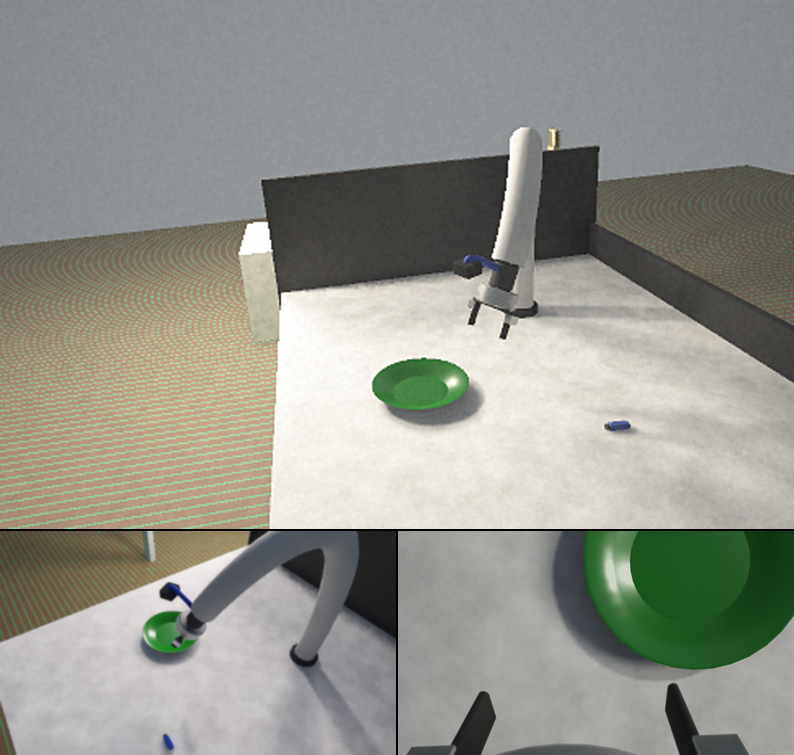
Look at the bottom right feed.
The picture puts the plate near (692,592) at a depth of 10 inches.
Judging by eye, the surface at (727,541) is 10 inches from the camera.
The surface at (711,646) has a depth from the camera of 10 inches.
